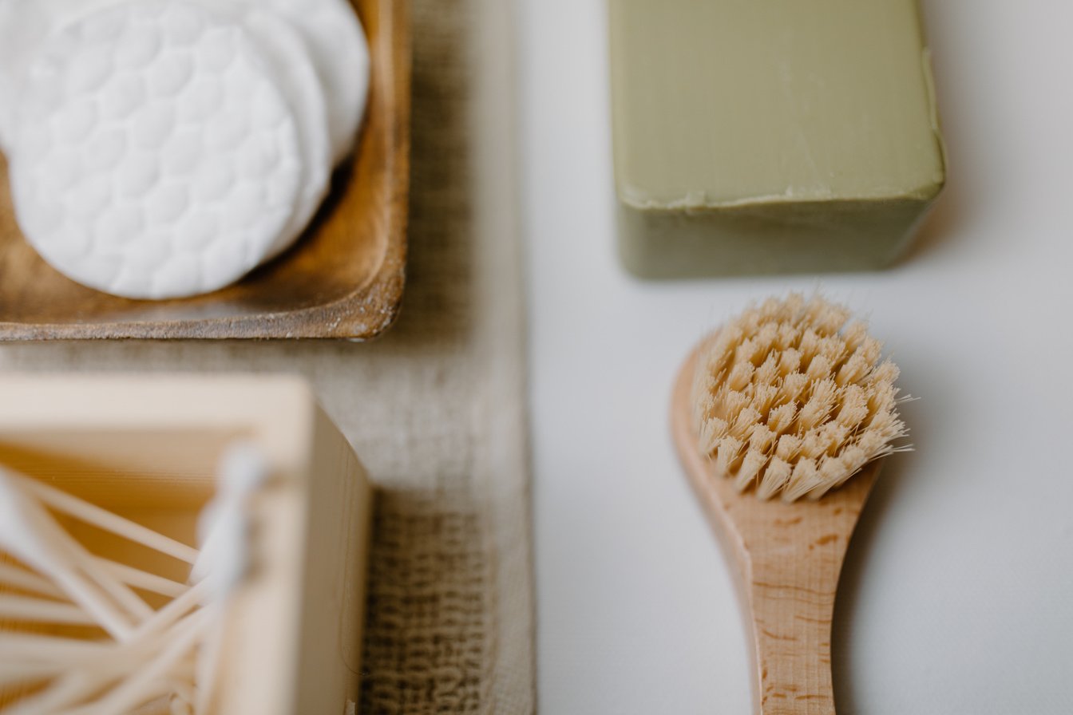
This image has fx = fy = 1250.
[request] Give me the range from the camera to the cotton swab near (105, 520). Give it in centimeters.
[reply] 21.2 centimetres
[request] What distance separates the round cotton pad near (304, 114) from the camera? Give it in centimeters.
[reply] 27.8 centimetres
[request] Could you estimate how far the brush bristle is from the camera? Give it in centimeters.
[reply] 25.2 centimetres
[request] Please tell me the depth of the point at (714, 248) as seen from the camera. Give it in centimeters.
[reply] 28.4 centimetres
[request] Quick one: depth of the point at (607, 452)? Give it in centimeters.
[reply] 29.4 centimetres
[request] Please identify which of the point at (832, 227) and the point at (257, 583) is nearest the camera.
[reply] the point at (257, 583)
